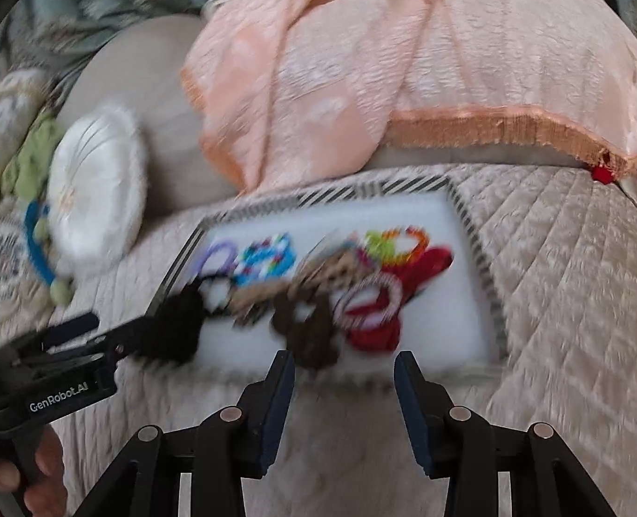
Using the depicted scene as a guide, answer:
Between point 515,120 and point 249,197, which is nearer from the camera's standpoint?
point 515,120

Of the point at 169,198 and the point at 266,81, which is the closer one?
the point at 266,81

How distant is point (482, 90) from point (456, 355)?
0.34 m

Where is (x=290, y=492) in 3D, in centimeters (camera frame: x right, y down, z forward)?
(-2.1, 14.9, 13.9)

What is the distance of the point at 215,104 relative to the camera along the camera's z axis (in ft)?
1.30

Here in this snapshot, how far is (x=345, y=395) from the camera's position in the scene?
0.608 feet

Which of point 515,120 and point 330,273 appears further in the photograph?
point 515,120

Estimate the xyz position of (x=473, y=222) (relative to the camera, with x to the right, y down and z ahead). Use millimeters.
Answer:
(133, -34, 221)

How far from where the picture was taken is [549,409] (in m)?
0.12

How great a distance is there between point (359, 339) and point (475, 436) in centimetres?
13.4

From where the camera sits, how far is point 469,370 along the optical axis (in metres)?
0.14

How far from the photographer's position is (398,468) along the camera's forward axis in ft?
0.44

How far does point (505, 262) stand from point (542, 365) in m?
0.11

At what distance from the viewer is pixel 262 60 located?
358 millimetres

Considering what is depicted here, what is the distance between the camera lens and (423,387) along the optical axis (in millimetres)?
82

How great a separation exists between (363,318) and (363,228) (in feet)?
0.45

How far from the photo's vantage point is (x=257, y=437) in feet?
0.22

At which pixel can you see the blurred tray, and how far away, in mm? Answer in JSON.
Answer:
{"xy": [337, 196], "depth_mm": 334}
